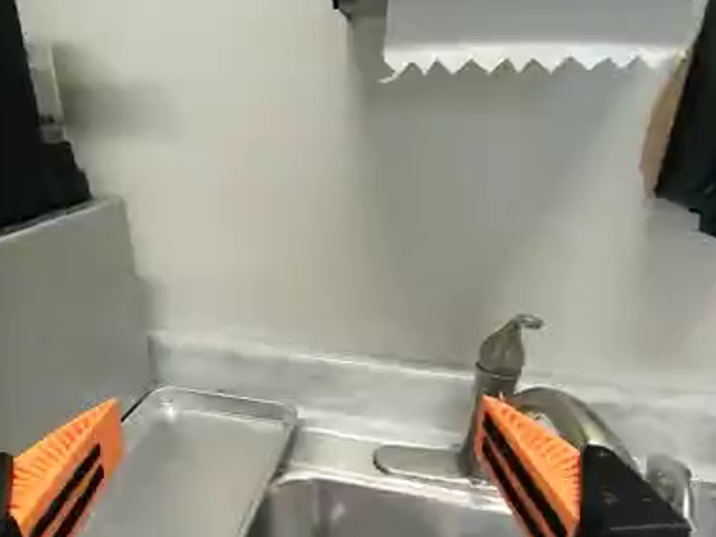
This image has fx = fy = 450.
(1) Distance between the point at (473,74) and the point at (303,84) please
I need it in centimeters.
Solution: About 19.1 cm, straight-line.
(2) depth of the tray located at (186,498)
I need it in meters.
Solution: About 0.490 m.
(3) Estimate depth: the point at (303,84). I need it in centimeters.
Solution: Close to 55.4 cm.
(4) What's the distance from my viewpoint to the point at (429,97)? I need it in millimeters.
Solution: 546 mm or so.
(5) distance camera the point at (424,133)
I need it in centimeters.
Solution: About 55.9 cm.
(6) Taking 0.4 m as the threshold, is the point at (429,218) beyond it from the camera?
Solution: yes
